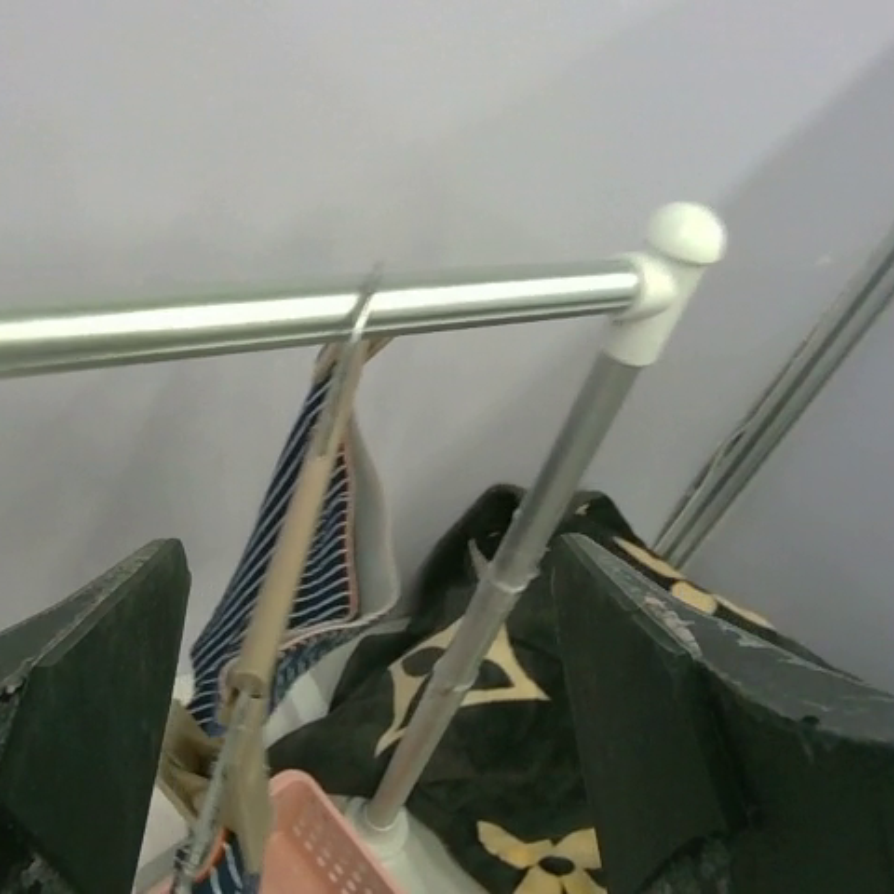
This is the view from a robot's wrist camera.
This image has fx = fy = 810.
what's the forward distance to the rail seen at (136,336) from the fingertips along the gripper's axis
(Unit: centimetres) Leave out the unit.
7.4
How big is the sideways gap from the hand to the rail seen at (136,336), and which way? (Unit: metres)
left by 0.060
